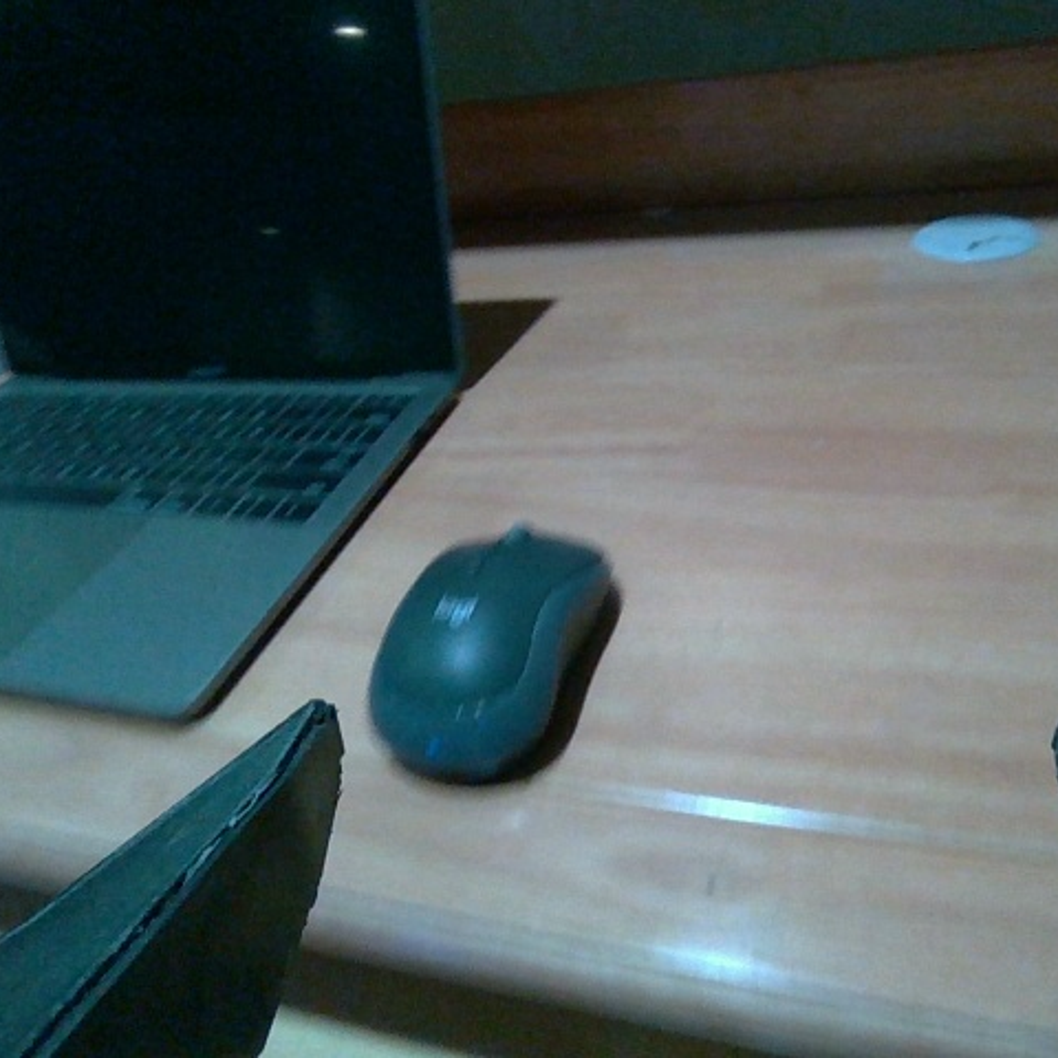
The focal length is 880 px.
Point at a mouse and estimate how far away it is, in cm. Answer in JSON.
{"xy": [479, 644], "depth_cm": 23.3}
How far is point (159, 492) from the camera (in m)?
0.38
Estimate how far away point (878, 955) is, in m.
0.19
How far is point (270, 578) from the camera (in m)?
0.31
